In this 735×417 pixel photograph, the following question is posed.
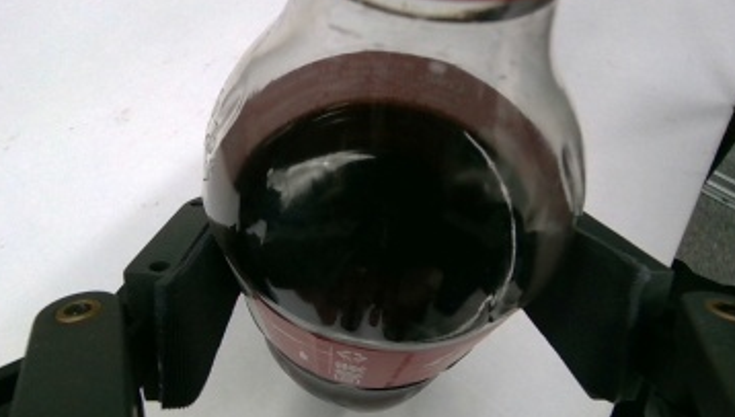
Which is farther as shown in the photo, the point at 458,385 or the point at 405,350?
the point at 458,385

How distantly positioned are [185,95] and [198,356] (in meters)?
0.212

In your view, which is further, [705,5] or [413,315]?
[705,5]

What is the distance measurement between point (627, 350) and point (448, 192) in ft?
0.151

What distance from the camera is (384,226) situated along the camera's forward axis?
0.066 meters

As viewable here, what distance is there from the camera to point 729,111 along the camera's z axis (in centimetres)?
27.0

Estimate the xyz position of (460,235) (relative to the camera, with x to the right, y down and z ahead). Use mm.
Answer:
(14, 4, 68)

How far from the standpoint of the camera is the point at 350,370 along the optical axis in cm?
8.5

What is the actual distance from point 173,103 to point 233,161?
0.683ft

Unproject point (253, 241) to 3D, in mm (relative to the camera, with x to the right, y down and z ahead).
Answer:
(-18, 5, 71)

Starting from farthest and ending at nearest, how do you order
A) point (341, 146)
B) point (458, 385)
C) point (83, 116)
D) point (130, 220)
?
point (83, 116), point (130, 220), point (458, 385), point (341, 146)

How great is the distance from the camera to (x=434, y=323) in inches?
2.80

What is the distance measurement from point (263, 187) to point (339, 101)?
0.017 meters

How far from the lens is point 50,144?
23.1 centimetres

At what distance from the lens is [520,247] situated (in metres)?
0.073

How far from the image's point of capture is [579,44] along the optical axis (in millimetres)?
294

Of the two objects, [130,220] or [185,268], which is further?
[130,220]

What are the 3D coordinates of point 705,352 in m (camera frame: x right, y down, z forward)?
(0.046, 0.020, 0.063)

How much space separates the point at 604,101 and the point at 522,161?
0.774 ft

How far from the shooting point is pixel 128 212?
0.214 metres

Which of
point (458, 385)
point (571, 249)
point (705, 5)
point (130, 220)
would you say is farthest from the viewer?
point (705, 5)

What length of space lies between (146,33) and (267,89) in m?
0.264

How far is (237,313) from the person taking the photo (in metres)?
0.192
